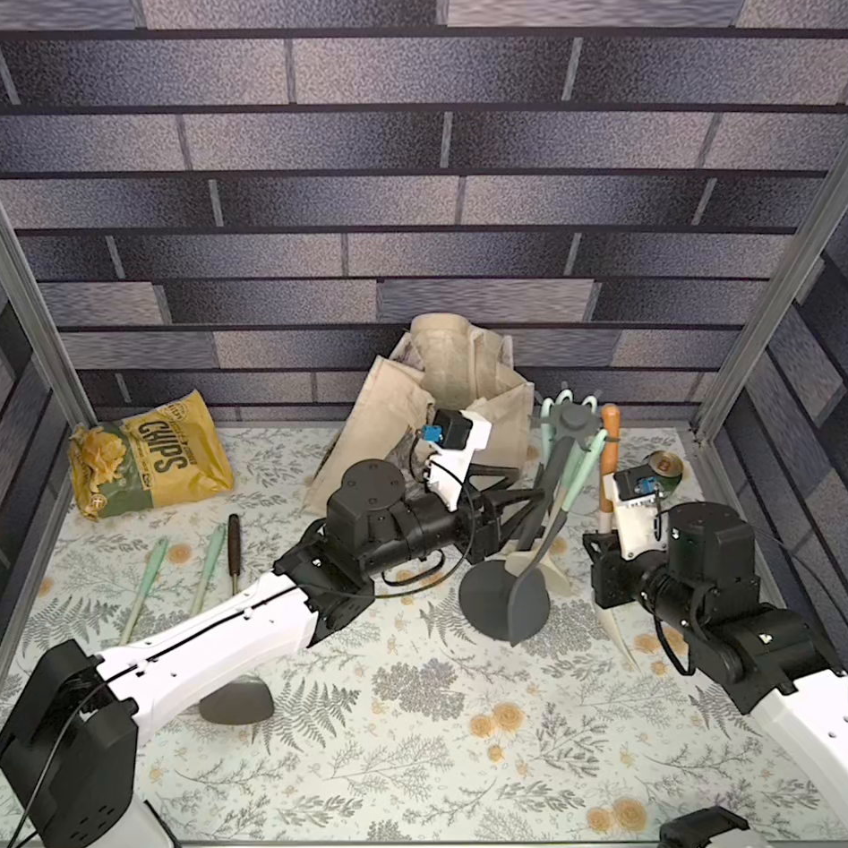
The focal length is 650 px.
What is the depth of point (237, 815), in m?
0.81
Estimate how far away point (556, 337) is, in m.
1.14
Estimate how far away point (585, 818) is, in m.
0.81
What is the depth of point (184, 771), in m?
0.84
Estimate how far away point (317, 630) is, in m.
0.58
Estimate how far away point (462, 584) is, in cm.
101.5
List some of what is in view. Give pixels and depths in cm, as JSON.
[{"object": "yellow green chips bag", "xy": [175, 450], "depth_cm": 109.7}]
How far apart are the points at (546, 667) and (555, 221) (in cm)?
66.0
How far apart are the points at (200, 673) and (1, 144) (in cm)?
79.5
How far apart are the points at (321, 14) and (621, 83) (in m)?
0.39
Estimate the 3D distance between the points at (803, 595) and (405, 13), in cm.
98.8
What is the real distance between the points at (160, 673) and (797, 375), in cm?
104.1
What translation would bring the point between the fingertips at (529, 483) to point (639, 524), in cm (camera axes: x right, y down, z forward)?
10.7, 4.1, -2.2
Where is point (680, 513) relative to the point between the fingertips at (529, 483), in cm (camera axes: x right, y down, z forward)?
11.1, 2.7, -9.9
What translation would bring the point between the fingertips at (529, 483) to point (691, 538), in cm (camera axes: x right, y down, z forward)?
10.9, 4.8, -12.3
